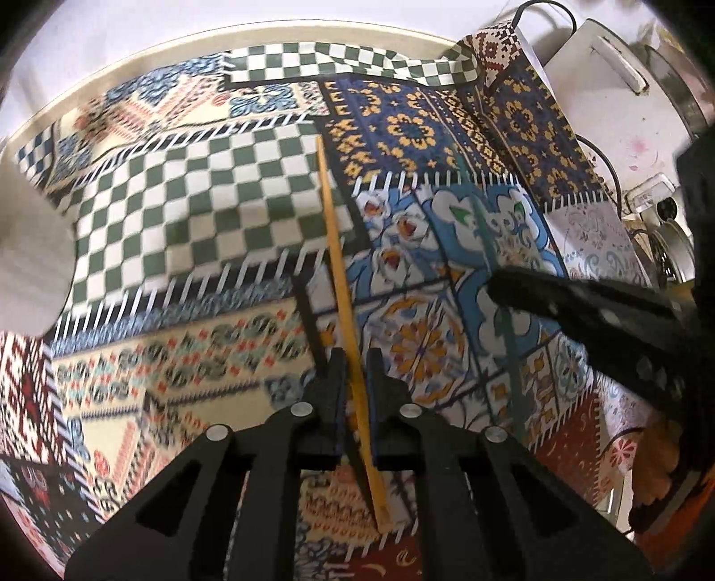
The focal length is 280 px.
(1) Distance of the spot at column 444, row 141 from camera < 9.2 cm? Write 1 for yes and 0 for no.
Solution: 0
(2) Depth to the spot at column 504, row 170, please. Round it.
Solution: Depth: 21 cm.
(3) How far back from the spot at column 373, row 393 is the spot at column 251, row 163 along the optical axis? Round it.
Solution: The spot at column 251, row 163 sits 5 cm further back.
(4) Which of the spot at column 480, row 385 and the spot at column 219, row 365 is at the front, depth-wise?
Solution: Should be the spot at column 219, row 365.
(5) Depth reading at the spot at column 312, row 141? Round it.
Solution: 16 cm from the camera.
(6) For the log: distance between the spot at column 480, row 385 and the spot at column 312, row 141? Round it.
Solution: I'd say 18 cm.
